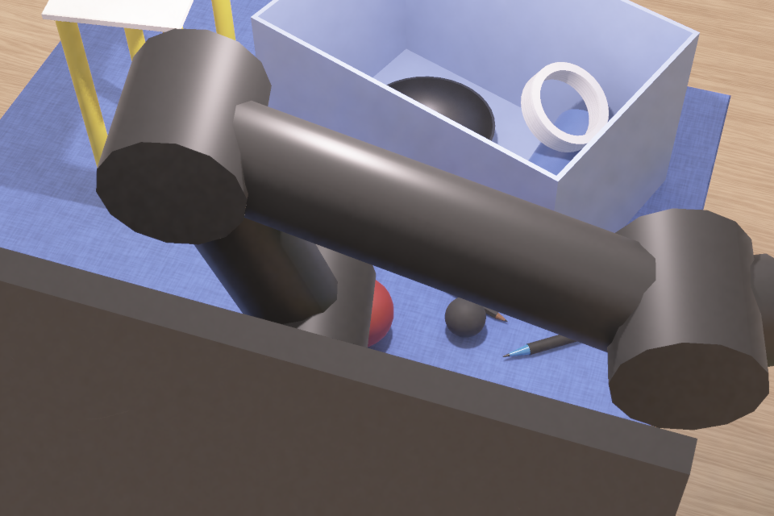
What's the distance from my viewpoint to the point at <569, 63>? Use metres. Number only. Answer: 1.33
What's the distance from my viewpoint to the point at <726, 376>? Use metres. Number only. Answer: 0.83
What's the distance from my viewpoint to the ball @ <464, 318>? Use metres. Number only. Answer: 1.25
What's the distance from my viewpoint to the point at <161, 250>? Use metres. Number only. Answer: 1.37
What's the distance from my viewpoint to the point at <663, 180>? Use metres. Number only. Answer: 1.41
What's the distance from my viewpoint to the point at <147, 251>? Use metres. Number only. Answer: 1.37
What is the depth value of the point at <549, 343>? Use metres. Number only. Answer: 1.27
